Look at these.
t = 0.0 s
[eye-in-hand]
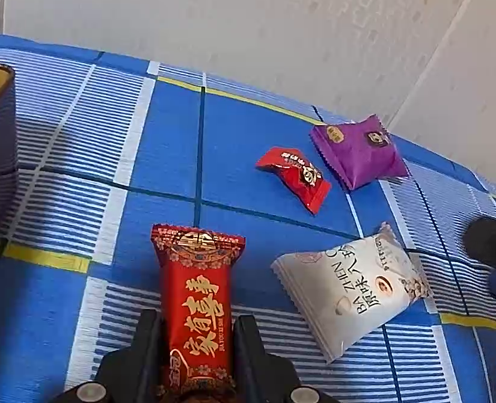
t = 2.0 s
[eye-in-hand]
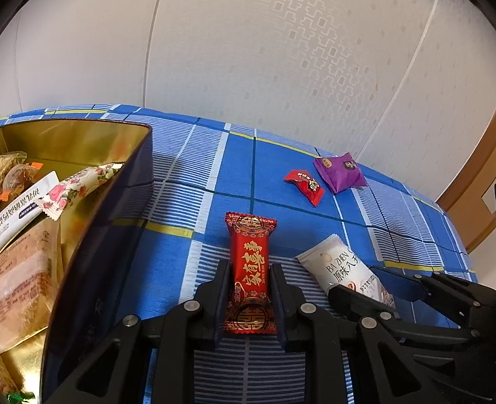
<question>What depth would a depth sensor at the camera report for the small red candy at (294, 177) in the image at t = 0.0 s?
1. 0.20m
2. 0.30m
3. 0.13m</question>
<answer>1</answer>
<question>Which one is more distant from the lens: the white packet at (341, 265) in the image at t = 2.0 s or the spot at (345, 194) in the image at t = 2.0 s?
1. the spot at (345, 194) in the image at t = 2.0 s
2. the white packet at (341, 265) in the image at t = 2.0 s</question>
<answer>1</answer>
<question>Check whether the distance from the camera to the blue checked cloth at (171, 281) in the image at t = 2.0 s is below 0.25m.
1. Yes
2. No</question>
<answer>1</answer>
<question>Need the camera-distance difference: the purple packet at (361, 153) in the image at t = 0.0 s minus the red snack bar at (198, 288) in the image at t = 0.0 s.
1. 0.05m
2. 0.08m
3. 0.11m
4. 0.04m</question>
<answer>3</answer>
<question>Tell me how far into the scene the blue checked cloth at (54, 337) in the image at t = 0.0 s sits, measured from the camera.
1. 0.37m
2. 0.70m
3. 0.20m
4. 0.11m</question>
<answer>4</answer>
